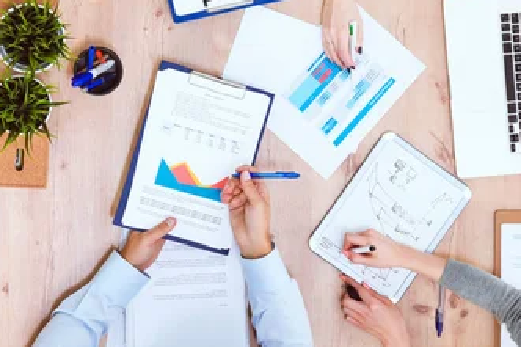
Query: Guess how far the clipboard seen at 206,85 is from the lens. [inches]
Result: Maybe 58.6 inches.
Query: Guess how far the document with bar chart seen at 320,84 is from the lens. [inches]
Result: Maybe 59.3 inches.
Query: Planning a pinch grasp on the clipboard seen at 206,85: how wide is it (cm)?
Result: It's about 22.6 centimeters across.
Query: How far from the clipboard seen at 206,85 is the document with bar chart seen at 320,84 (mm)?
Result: Around 217 millimeters.
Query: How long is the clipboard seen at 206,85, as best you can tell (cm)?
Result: around 32.7 centimeters
